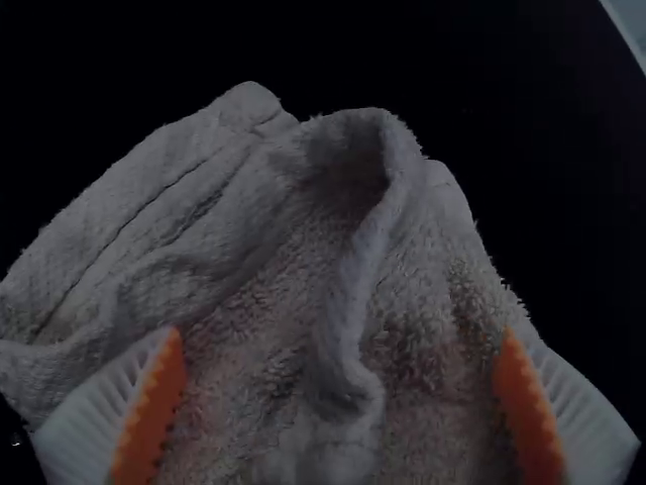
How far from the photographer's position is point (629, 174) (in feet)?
1.20

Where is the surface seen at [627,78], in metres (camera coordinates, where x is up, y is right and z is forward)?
(0.198, 0.338, 0.518)

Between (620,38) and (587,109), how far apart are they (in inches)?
15.21

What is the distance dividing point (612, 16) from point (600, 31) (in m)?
0.31

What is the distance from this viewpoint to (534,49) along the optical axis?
1.129ft

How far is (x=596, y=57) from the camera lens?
18.00 inches

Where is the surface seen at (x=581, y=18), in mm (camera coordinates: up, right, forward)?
(258, 278, 504)

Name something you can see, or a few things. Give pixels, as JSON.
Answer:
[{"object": "raised ridge", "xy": [348, 304]}]

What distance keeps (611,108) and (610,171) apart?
10.7 cm

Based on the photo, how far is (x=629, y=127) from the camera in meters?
0.42

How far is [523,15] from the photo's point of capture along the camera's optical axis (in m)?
0.37

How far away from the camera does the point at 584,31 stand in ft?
1.58

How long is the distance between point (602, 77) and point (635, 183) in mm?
130

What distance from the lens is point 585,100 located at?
0.36 m

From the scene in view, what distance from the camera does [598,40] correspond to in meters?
0.50
